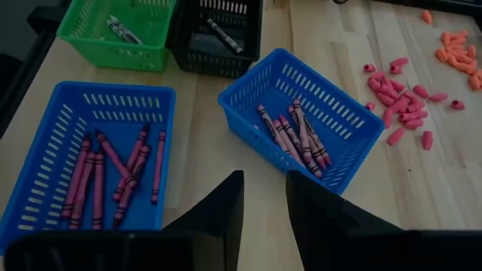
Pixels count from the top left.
If a rail moved the gripper sideways until it reached the maroon crayon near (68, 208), would it carry the gripper right or left in the camera image?
A) left B) right
A
With 12 o'clock as straight ahead, which is closer to the direction of the maroon crayon for a viewer in front of the camera looking back at it: 3 o'clock or 9 o'clock?
A) 3 o'clock B) 9 o'clock
A
